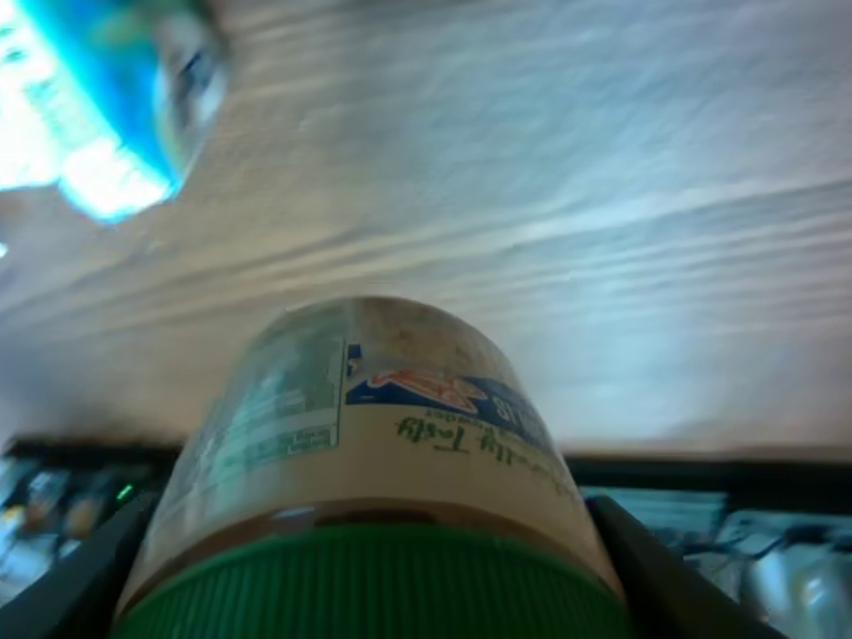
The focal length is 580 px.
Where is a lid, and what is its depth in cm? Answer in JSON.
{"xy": [370, 579], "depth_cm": 5.9}
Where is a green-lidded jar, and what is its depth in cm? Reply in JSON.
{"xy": [370, 515], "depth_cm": 6.4}
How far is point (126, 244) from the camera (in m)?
0.234
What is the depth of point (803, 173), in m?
0.157
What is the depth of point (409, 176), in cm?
18.0
